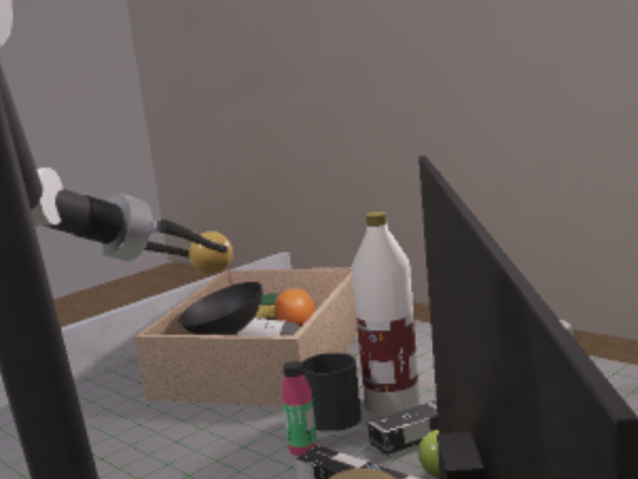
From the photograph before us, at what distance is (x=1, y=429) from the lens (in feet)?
4.512

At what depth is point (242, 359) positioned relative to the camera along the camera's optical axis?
1359mm

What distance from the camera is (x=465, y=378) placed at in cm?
63.9

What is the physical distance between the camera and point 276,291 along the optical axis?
174.4 cm

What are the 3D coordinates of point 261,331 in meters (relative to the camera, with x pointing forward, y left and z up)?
(1.507, 0.106, -0.170)

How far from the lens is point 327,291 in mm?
1710

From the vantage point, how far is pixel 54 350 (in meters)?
0.555

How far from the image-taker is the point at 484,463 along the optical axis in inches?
22.69

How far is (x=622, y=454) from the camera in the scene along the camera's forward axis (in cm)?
26.9

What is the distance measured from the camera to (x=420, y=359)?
1501 millimetres
